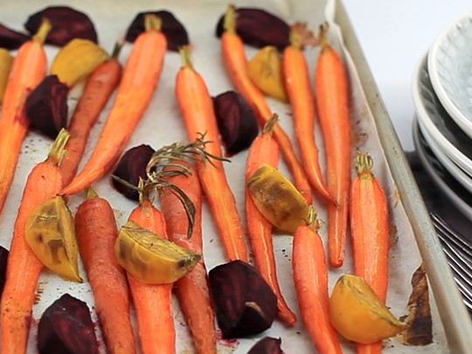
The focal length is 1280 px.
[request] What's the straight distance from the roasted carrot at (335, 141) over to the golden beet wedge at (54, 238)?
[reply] 18.8 cm
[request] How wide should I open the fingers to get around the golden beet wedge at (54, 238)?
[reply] 2.4 cm
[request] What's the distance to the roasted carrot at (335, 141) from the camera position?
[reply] 73.2 cm
